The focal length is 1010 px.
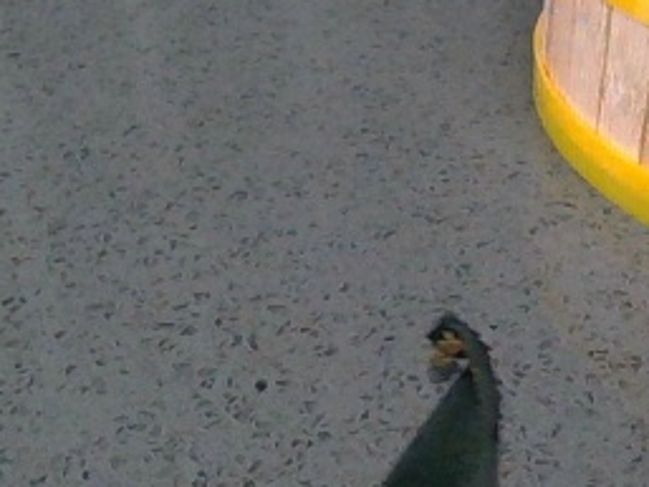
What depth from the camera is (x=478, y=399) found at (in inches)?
3.53

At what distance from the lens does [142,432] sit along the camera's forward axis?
0.20m

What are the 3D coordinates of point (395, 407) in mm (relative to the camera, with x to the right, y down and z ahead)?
(14, 32, 200)

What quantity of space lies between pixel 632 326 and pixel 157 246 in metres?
0.11

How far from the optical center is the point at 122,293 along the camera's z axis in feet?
0.77

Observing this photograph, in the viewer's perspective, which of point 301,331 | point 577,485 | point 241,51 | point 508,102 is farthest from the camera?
point 241,51

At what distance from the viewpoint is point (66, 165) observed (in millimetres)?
282

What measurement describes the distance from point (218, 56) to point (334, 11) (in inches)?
2.10

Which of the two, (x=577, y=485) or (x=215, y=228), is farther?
(x=215, y=228)

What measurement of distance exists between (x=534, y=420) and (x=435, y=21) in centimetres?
19.6

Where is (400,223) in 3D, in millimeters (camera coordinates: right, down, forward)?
(19, -5, 252)

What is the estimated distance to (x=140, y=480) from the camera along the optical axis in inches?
7.49

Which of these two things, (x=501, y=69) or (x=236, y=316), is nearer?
(x=236, y=316)

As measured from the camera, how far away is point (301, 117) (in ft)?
0.98

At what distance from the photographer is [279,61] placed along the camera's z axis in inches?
13.00

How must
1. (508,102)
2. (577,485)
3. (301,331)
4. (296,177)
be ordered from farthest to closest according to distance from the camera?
1. (508,102)
2. (296,177)
3. (301,331)
4. (577,485)

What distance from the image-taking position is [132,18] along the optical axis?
1.189 feet

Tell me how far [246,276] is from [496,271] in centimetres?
5.7

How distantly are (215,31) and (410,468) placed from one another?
0.947ft

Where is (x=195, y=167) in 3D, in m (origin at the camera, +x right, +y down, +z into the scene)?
(-0.033, -0.020, 0.278)

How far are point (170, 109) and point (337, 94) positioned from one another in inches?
1.93

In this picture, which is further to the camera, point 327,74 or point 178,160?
point 327,74

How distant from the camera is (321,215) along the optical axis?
257 millimetres
